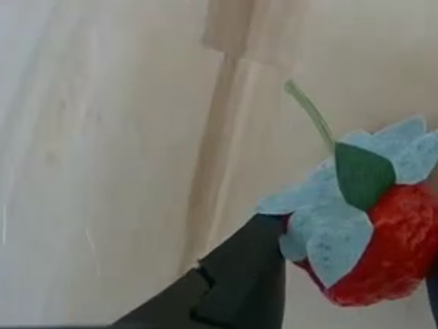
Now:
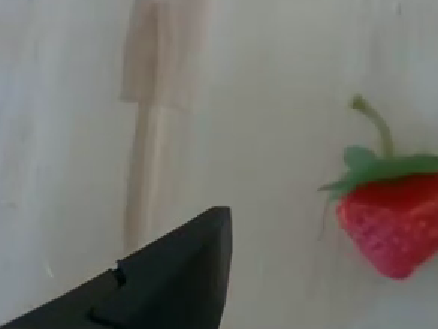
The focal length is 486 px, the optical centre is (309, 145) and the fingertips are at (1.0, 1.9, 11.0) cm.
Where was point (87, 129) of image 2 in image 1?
[155, 75]
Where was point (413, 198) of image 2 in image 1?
out of view
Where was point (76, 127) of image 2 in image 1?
[142, 71]
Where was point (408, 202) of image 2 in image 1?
out of view
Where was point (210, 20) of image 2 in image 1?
out of view
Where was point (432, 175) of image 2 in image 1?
out of view
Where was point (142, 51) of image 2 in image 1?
out of view
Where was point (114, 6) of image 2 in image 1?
out of view
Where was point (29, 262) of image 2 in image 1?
[66, 222]
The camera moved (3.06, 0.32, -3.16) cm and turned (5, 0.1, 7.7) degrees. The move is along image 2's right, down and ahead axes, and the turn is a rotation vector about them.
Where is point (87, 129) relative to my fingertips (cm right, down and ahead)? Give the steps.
In image 1: (155, 75)
Lens distortion: small
Without the rotation = (155, 75) rotated by (-5, -0.1, -7.7) degrees = (150, 139)
Parallax in x = 150 - 87 = 63 px
Pixels from centre = 150 - 309 = -159 px
Depth = (focal length * move right - pixels from centre * move ahead) / parallax = (486 * 3.06 - (-159) * (-3.16)) / 63 = (1487.16 - 502.44) / 63 = 984.72 / 63 = 15.6 cm
Right of the camera = (x - centre x) * depth / focal length = (87 - 309) * 15.6 / 486 = -7.1 cm
Down from the camera = (y - centre y) * depth / focal length = (129 - 145) * 15.6 / 486 = -0.5 cm
Offset = (right, down, depth) - fingertips = (-7.1, -0.5, 15.6) - (1.0, 1.9, 11.0) = (-8.1, -2.4, 4.6) cm
Between the fingers? no
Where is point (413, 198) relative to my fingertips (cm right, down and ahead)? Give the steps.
In image 1: out of view, so can't triangulate
Estimated depth: about 12.3 cm
Right of the camera = (x - centre x) * depth / focal length = (413 - 309) * 12.3 / 486 = 2.6 cm
Down from the camera = (y - centre y) * depth / focal length = (198 - 145) * 12.3 / 486 = 1.3 cm
Offset = (right, down, depth) - fingertips = (2.6, 1.3, 12.3) - (1.0, 1.9, 11.0) = (1.6, -0.6, 1.3) cm
Between the fingers? maybe
